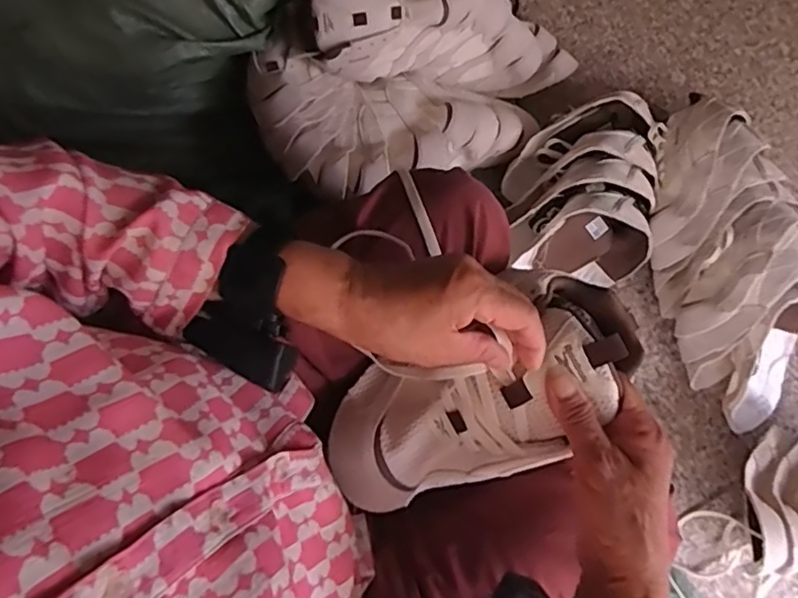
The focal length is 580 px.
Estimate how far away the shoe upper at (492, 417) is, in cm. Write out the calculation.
Endpoints: (345, 498), (622, 305)
Real size: about 24.1 cm
Size in the image = sqrt((622 - 345)^2 + (498 - 305)^2) = 338 px
Distance from the camera = focal length * real size / size in the image = 580 * 24.1 / 338 = 41.4 cm
